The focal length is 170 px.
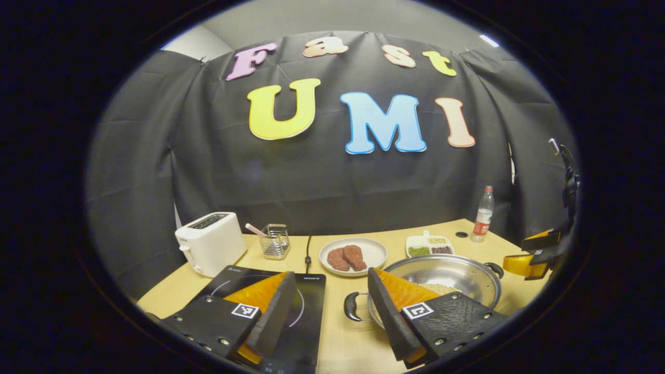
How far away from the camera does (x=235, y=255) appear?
1.500ft

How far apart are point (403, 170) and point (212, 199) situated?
0.93 m

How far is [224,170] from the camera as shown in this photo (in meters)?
0.66

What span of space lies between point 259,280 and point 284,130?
626 mm

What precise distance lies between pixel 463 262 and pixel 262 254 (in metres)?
0.63

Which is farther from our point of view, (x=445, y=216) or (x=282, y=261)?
(x=445, y=216)

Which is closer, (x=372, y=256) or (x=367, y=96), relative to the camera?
(x=372, y=256)

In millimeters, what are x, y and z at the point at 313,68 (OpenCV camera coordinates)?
(-90, -667, 588)

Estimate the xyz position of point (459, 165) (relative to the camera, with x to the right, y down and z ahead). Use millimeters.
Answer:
(642, -145, 655)

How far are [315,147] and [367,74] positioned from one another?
1.632 ft

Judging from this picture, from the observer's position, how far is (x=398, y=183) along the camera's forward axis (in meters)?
0.69

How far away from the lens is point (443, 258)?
0.30 meters

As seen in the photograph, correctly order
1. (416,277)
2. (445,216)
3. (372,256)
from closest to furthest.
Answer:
(416,277), (372,256), (445,216)

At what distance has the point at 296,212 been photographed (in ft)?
2.33

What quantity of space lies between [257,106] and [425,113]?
0.80m

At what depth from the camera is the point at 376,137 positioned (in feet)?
2.16

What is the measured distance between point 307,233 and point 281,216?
0.485ft

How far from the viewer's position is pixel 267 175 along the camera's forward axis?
676 millimetres

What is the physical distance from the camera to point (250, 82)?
59.9 cm

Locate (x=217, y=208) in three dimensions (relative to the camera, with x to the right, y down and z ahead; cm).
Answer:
(-57.7, 10.0, 68.8)

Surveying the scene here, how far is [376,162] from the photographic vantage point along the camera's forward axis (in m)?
0.68

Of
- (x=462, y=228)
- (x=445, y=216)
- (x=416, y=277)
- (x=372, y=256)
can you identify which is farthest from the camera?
(x=445, y=216)
